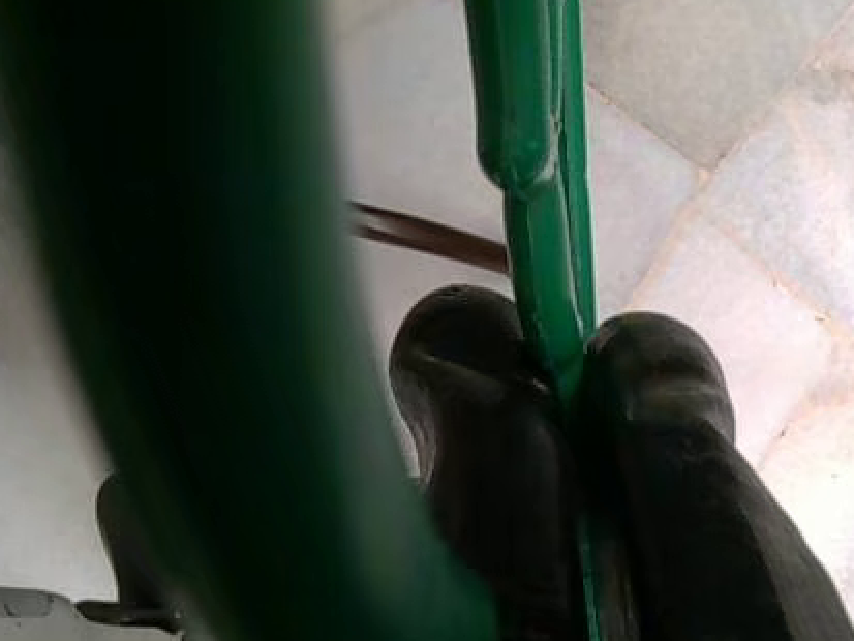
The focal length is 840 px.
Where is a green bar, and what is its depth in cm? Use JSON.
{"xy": [149, 32], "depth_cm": 5.2}
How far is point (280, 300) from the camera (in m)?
0.059
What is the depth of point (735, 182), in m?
0.626
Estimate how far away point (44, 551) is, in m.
0.642
